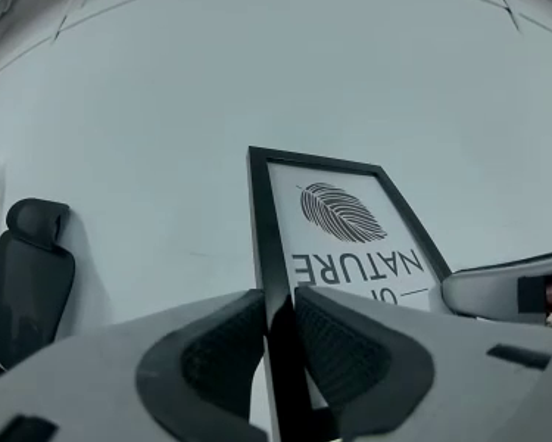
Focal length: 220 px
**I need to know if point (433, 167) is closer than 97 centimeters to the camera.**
yes

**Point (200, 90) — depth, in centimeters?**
around 61.3 centimeters

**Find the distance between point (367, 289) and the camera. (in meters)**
around 0.145 meters

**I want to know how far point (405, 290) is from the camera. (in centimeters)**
around 15.1 centimeters

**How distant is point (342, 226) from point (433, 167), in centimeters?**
around 56.4 centimeters

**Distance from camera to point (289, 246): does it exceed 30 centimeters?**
no

